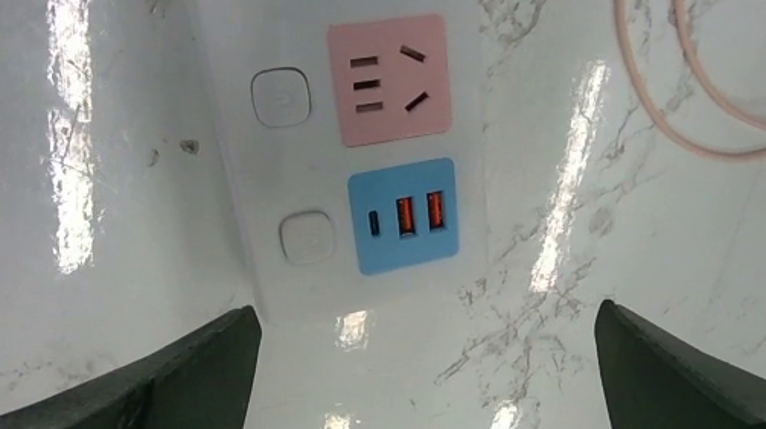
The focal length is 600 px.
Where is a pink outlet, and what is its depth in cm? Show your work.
Location: (390, 75)
Edge pixels: (384, 20), (398, 139)
Span in the image = sqrt((398 - 384)**2 + (139 - 20)**2) = 120 px
Actual span ~ 3.3 cm
Depth = focal length * actual span / span in the image = 600 * 3.3 / 120 = 16.5 cm
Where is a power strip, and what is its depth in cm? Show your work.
Location: (326, 26)
Edge pixels: (214, 99), (481, 91)
Span in the image = sqrt((481 - 214)**2 + (99 - 91)**2) = 267 px
Actual span ~ 7.6 cm
Depth = focal length * actual span / span in the image = 600 * 7.6 / 267 = 17.1 cm
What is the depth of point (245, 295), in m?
0.212
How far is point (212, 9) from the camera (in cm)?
14.9
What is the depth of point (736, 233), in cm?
28.4
